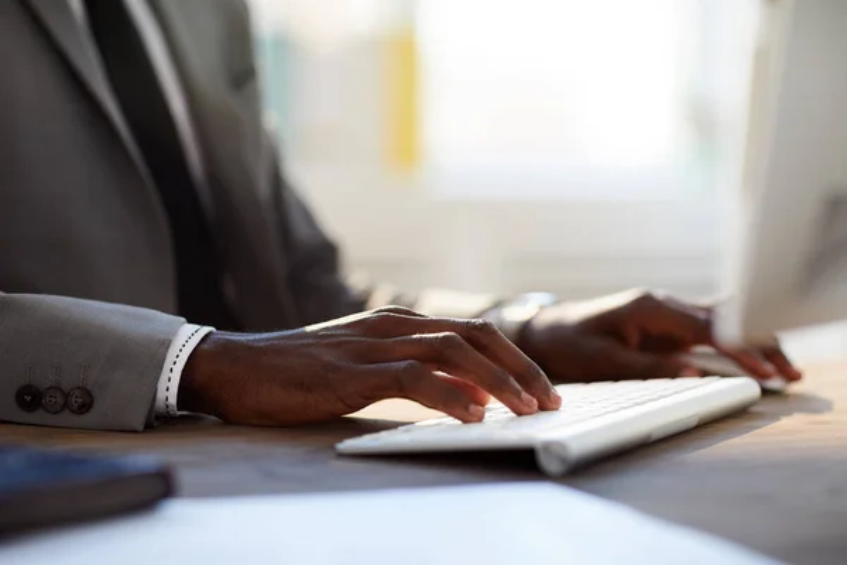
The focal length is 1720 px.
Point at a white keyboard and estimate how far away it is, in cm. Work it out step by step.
Position in the image: (578, 420)
Endpoints: (336, 449), (760, 394)
Size in the image = sqrt((760 - 336)^2 + (449 - 394)^2) = 428 px
Real size ≈ 22.5 cm
Distance = focal length * real size / size in the image = 1720 * 22.5 / 428 = 90.4 cm
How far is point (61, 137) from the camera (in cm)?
122.9
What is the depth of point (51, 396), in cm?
99.2
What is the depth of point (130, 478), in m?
0.750
